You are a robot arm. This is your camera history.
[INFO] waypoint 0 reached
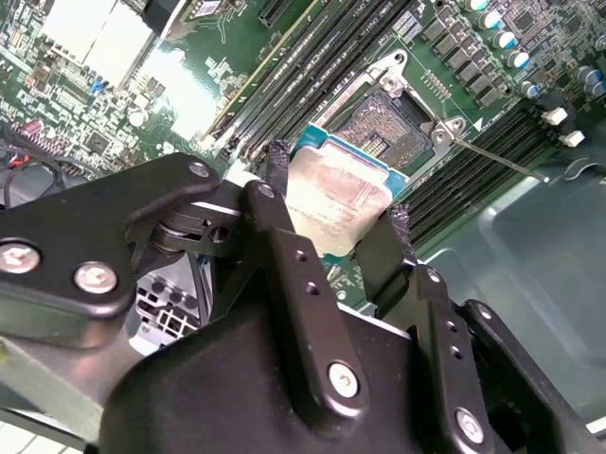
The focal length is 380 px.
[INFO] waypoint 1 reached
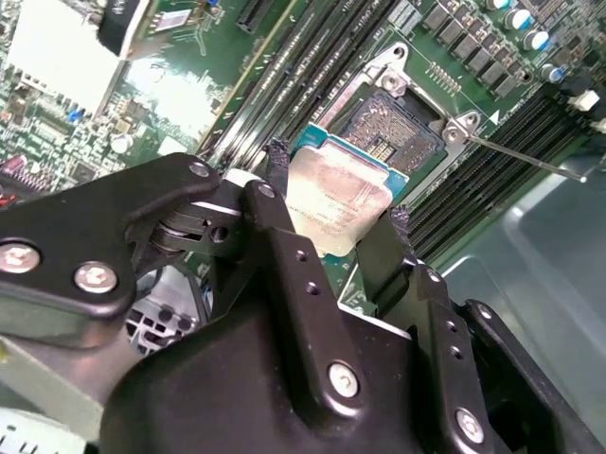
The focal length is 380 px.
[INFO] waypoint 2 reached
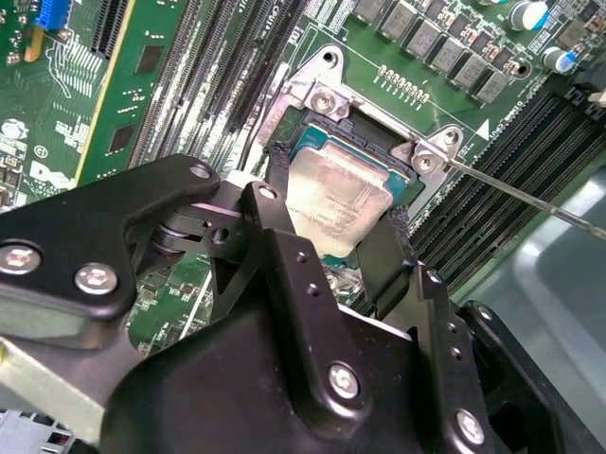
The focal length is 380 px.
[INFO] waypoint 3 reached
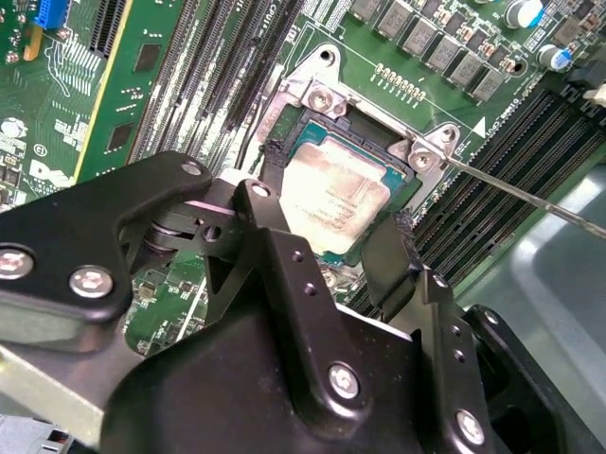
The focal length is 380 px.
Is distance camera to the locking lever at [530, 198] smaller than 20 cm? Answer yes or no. yes
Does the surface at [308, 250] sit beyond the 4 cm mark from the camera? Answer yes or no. yes
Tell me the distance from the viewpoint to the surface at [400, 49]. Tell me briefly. Depth: 13.1 cm.
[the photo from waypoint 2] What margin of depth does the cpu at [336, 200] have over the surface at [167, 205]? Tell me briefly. 5.9 cm behind.
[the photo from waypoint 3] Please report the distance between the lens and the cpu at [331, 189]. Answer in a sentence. I'd say 15.1 cm.
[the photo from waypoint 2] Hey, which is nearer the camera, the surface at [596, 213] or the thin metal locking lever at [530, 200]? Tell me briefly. Going with the thin metal locking lever at [530, 200].
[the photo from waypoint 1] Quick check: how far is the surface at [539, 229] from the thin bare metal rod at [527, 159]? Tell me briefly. About 4.1 cm, straight-line.
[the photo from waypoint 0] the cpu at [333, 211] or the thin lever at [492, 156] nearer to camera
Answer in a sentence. That would be the cpu.
